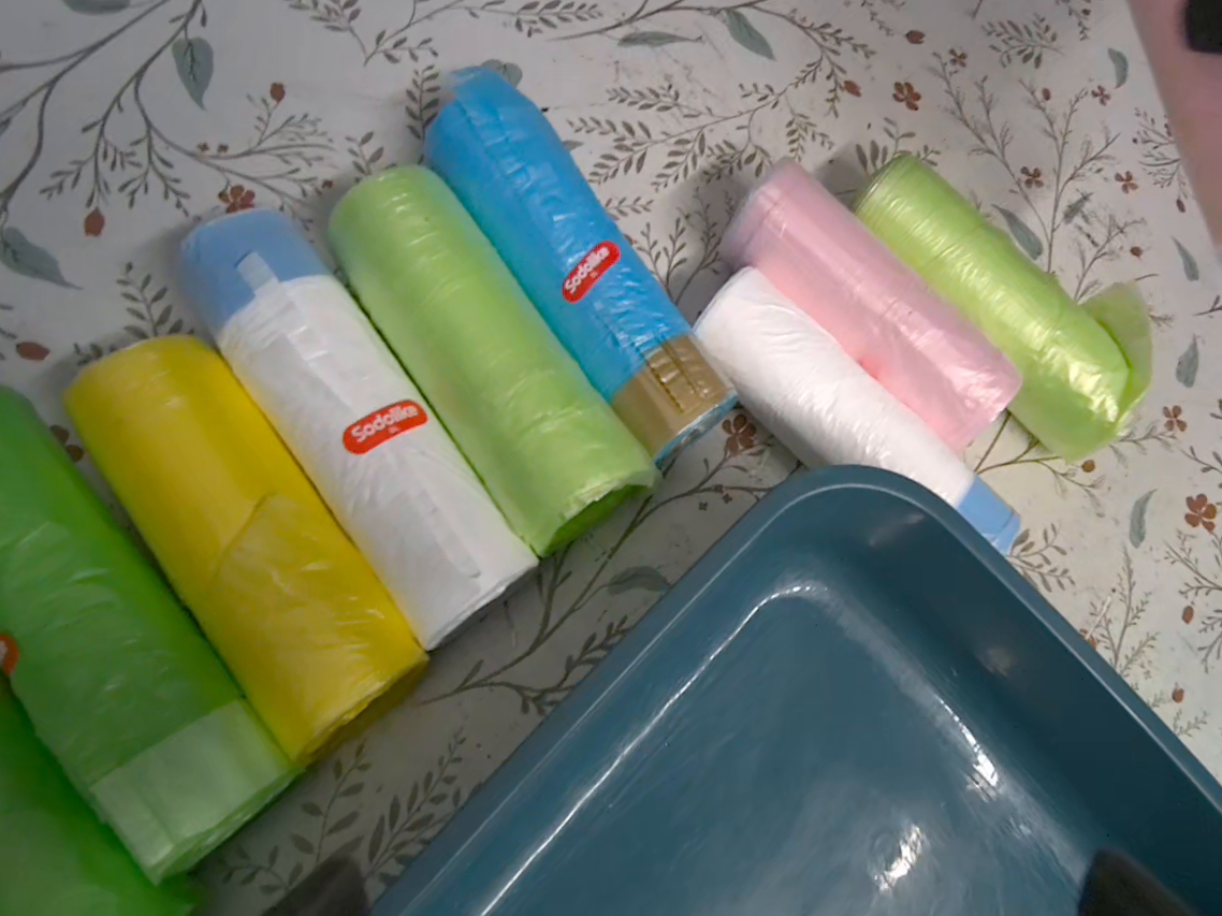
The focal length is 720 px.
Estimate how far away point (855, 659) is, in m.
0.287
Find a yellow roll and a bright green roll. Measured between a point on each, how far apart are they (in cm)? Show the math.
Yellow roll: pixel (284, 594), depth ≈ 21.3 cm
Bright green roll: pixel (1078, 352), depth ≈ 30.2 cm
Gap in the image plane ≈ 29.1 cm
Depth gap = 30.2 - 21.3 = 8.9 cm
Straight-line distance = √(gap in the image plane² + depth gap²) = √(29.1² + 8.9²) = 30.4 cm
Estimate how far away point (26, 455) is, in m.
0.211
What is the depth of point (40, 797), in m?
0.191
